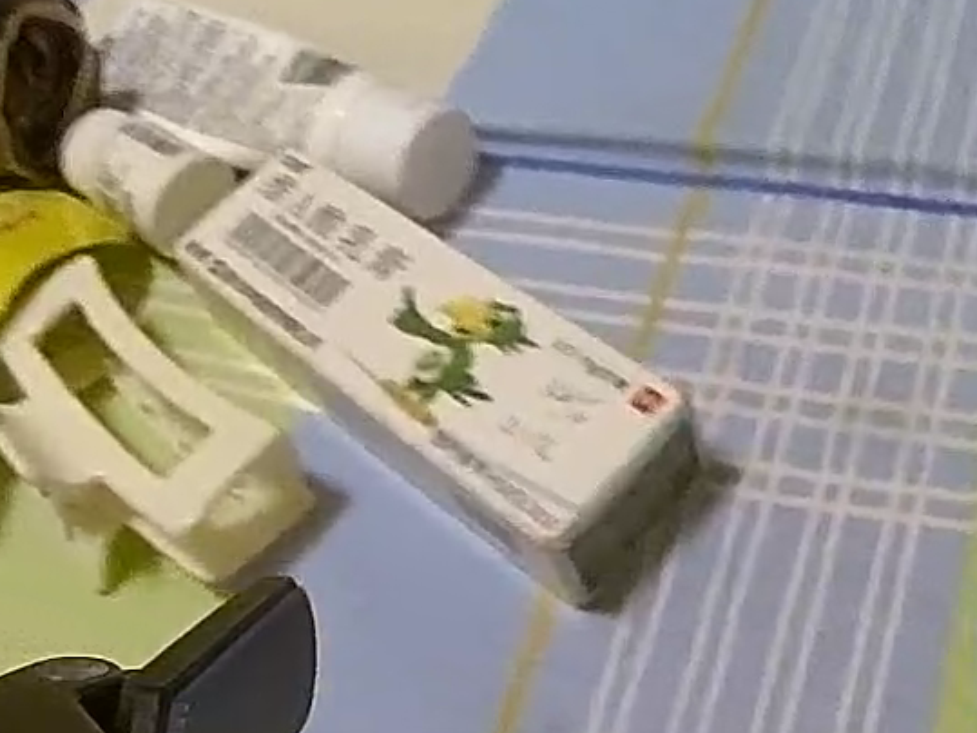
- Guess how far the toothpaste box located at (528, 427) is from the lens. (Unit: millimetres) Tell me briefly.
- From the lens, the toothpaste box located at (528, 427) is about 247 mm away.
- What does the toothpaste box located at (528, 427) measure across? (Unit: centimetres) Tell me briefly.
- The width across the toothpaste box located at (528, 427) works out to 4.0 cm.
